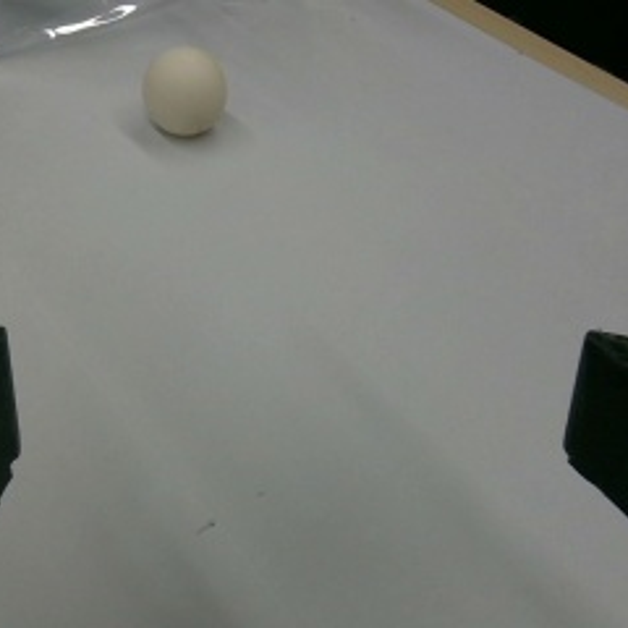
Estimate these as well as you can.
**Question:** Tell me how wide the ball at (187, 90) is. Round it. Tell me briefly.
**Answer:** The true width of the ball at (187, 90) is 0.04 m.

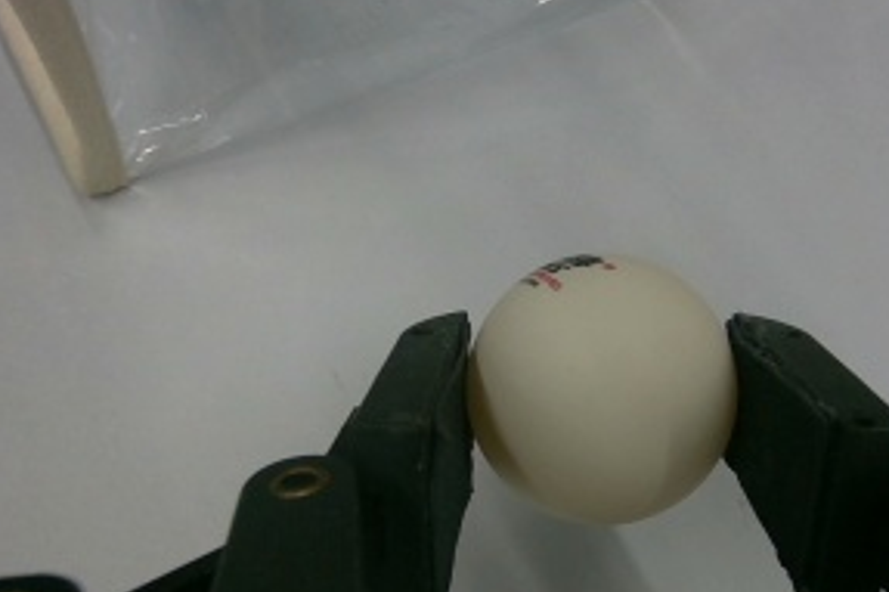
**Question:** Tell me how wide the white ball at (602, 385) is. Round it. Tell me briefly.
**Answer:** The true width of the white ball at (602, 385) is 0.03 m.

